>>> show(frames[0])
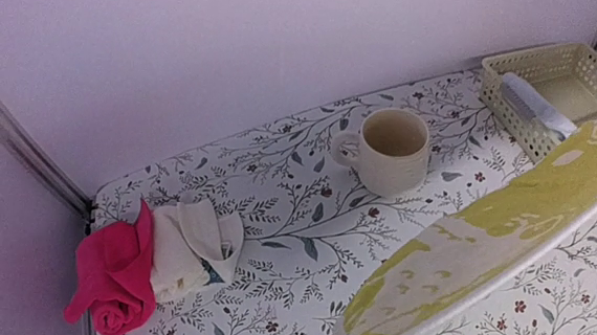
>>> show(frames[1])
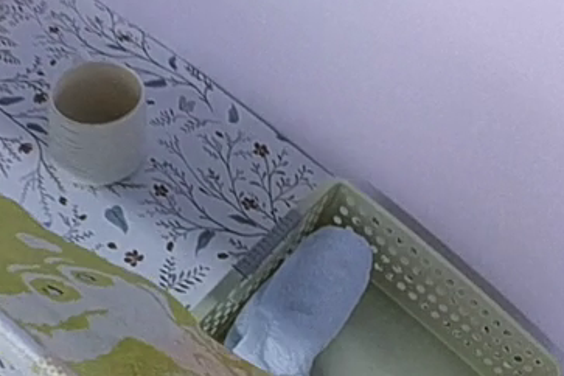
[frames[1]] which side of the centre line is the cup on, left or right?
left
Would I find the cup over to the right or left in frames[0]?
right
